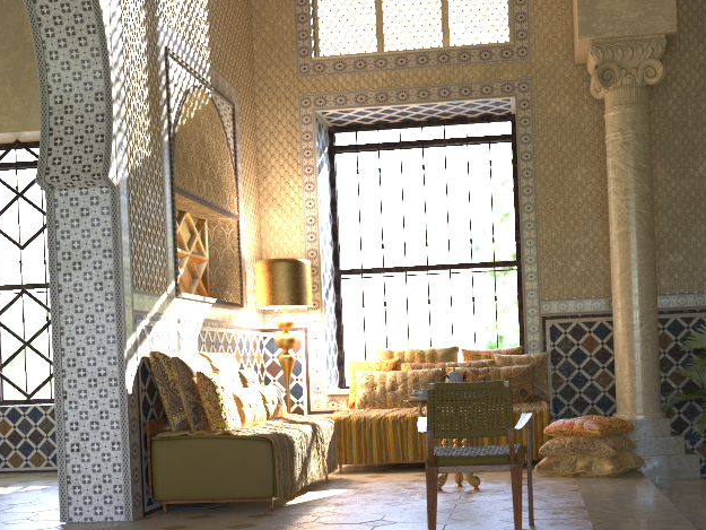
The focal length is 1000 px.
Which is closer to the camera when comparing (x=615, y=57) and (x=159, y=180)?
(x=159, y=180)

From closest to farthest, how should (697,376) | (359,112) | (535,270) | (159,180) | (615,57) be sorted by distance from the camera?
1. (159,180)
2. (697,376)
3. (615,57)
4. (535,270)
5. (359,112)

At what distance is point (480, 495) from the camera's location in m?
9.86

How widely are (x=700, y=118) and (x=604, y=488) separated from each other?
234 inches

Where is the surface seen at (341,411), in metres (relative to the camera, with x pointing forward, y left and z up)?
(13.09, 0.15, -1.93)

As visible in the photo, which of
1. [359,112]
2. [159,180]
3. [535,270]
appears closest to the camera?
[159,180]

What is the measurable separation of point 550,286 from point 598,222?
3.55ft

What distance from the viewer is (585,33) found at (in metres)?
12.8

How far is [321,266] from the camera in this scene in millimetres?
14251

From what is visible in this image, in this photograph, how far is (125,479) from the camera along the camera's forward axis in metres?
9.23

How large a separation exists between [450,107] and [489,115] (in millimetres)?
810

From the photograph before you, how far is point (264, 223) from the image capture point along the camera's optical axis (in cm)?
1445

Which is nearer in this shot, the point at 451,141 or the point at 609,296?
the point at 609,296

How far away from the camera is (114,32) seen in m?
9.82

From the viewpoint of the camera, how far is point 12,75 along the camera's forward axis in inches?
603

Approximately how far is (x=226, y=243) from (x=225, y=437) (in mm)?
4136

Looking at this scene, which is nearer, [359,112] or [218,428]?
[218,428]

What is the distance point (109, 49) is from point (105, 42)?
0.21ft

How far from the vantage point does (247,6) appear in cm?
1462

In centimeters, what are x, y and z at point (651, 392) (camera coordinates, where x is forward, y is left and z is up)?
(1241, -379, -161)

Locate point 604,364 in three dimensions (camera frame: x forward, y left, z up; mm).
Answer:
(13415, -3437, -1345)

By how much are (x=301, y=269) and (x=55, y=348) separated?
4388 mm

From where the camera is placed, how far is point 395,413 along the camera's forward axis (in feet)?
41.8
